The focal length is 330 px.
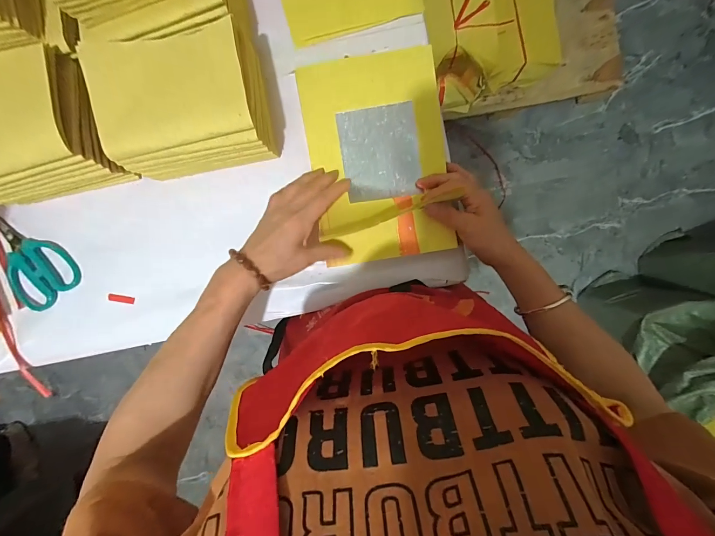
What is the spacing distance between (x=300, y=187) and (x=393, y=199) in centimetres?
10.7

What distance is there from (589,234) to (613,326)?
36.1cm

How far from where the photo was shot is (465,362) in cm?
20.6

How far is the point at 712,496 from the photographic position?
163 mm

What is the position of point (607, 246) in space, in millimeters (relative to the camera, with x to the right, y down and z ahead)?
(972, -83, 1299)

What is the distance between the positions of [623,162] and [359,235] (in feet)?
4.548

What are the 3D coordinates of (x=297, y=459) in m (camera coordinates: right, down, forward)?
(-0.029, 0.094, 0.164)

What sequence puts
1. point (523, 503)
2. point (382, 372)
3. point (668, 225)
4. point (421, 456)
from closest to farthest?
1. point (523, 503)
2. point (421, 456)
3. point (382, 372)
4. point (668, 225)

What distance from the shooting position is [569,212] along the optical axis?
1.309 metres

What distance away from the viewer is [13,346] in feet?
1.464

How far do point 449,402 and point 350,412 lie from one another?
5.3 centimetres

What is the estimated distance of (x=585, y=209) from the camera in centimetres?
129.2

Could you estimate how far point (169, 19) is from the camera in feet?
1.118

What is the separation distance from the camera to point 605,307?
3.873 feet

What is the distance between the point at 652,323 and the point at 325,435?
1231mm

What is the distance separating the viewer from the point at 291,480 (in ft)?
0.515

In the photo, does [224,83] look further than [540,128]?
No

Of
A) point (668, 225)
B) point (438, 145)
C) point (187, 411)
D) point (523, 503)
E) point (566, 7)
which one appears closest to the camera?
point (523, 503)

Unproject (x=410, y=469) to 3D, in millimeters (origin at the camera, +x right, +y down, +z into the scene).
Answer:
(24, 93, 155)

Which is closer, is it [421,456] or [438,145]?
[421,456]

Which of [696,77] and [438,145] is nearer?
[438,145]

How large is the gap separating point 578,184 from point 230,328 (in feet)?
4.657

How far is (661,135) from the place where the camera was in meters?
1.265
